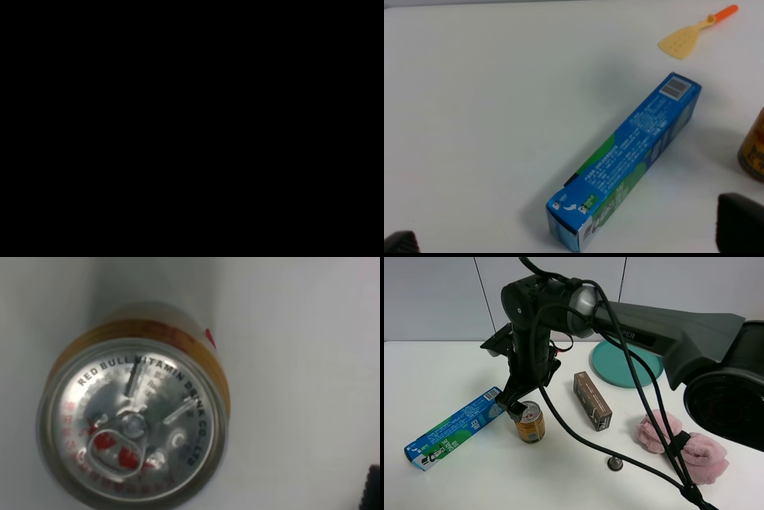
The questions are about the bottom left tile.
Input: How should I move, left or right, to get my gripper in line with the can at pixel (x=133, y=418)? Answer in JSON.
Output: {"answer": "left"}
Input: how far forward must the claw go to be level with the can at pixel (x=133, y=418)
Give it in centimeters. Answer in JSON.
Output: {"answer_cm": 3}
